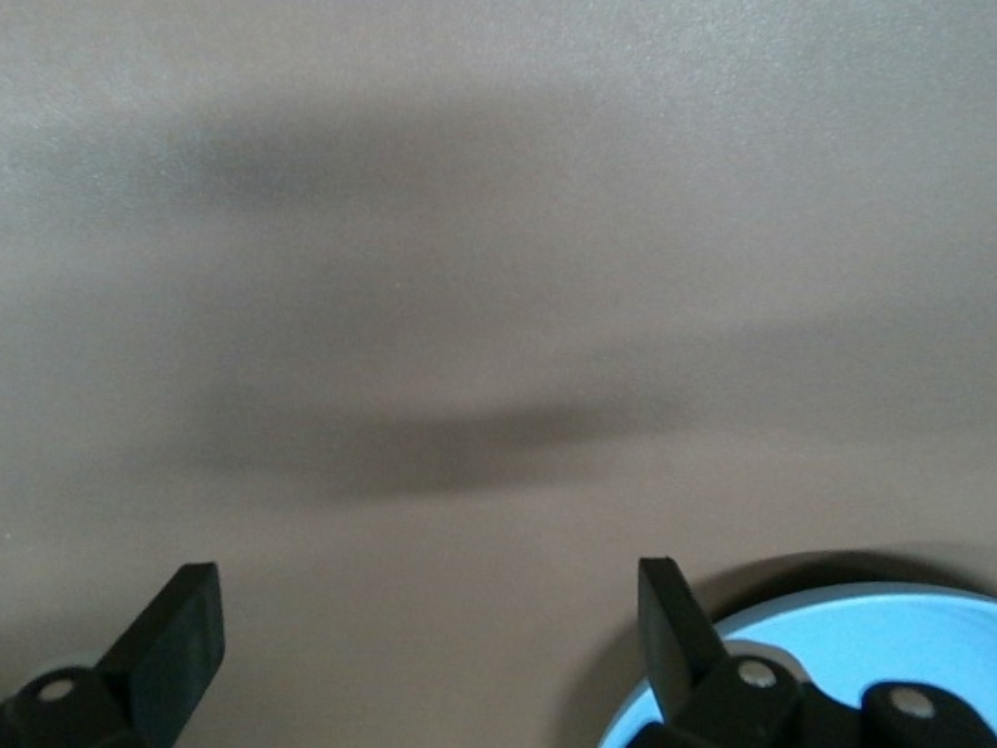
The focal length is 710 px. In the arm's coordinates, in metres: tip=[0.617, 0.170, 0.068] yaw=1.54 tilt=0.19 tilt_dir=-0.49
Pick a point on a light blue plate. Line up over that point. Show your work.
Light blue plate: at (877, 657)
Where the gripper would land: (461, 433)
Offset right in the image ≈ 0.144 m
Offset up in the image ≈ -0.081 m
Image right, in the arm's axes = (cos(yaw), sin(yaw)) = (cos(1.54), sin(1.54)) = (0.031, 1.000)
Image up, in the arm's axes = (-sin(yaw), cos(yaw)) = (-1.000, 0.031)
Move = offset right × image right + offset up × image up = 0.144 × (0.031, 1.000) + (-0.081) × (-1.000, 0.031) = (0.085, 0.141) m
Goal = tip + move = (0.617, 0.170) + (0.085, 0.141) = (0.702, 0.311) m
Length of the move = √(0.085² + 0.141²) = 0.165 m
Lined up to begin with (within 0.02 m)? 0.165 ≥ 0.02, so no
